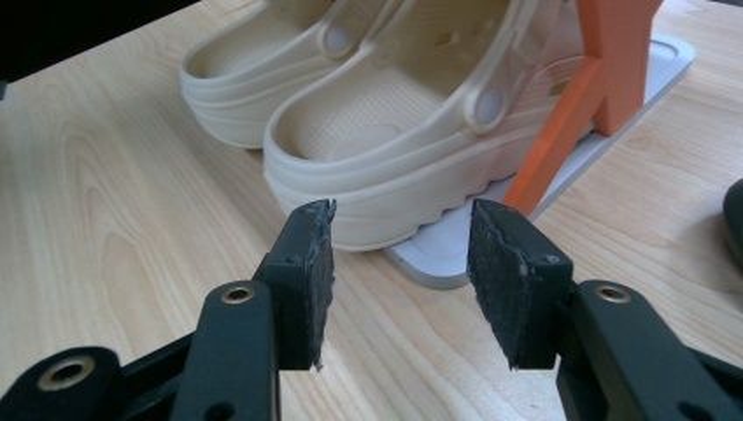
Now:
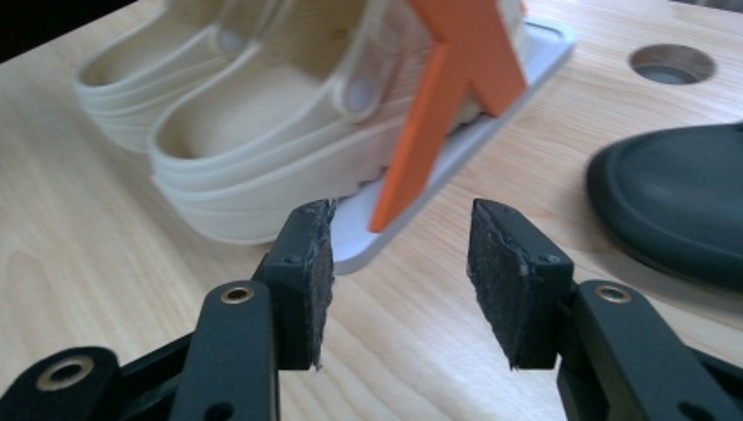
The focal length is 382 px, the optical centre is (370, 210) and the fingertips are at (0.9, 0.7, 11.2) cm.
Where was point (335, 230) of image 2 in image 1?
[437, 243]
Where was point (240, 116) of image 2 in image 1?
[347, 117]
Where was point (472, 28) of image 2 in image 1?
[626, 41]
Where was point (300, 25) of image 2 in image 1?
[413, 27]
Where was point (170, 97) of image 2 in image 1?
[271, 94]
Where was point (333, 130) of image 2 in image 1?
[457, 141]
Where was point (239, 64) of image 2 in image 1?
[350, 64]
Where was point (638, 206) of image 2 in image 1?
out of view
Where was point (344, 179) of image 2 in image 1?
[455, 191]
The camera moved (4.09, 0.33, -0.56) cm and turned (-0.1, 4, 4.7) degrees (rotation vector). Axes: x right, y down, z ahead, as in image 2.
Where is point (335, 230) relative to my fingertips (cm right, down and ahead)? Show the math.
Same point in image 1: (437, 243)
Lens distortion: small
Corrected for the turn = (437, 243) rotated by (0.1, -4, -4.7) degrees = (412, 238)
Parallax in x = 412 - 335 = 77 px
Pixels from centre = 412 - 370 = 42 px
Depth = (focal length * move right - pixels from centre * move ahead) / parallax = (382 * 4.09 - 42 * (-0.56)) / 77 = (1562.38 - (-23.52)) / 77 = 1585.9 / 77 = 20.6 cm
Right of the camera = (x - centre x) * depth / focal length = (335 - 370) * 20.6 / 382 = -1.9 cm
Down from the camera = (y - centre y) * depth / focal length = (230 - 210) * 20.6 / 382 = 1.1 cm
Offset = (right, down, depth) - fingertips = (-1.9, 1.1, 20.6) - (0.9, 0.7, 11.2) = (-2.8, 0.4, 9.4) cm
Between the fingers? no
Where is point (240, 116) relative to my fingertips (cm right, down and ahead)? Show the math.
Same point in image 1: (347, 117)
Lens distortion: small
Corrected for the turn = (347, 117) rotated by (0.1, -4, -4.7) degrees = (312, 119)
Parallax in x = 312 - 240 = 72 px
Pixels from centre = 312 - 370 = -58 px
Depth = (focal length * move right - pixels from centre * move ahead) / parallax = (382 * 4.09 - (-58) * (-0.56)) / 72 = (1562.38 - 32.48) / 72 = 1529.9 / 72 = 21.2 cm
Right of the camera = (x - centre x) * depth / focal length = (240 - 370) * 21.2 / 382 = -7.2 cm
Down from the camera = (y - centre y) * depth / focal length = (116 - 210) * 21.2 / 382 = -5.2 cm
Offset = (right, down, depth) - fingertips = (-7.2, -5.2, 21.2) - (0.9, 0.7, 11.2) = (-8.1, -5.9, 10.0) cm
Between the fingers? no
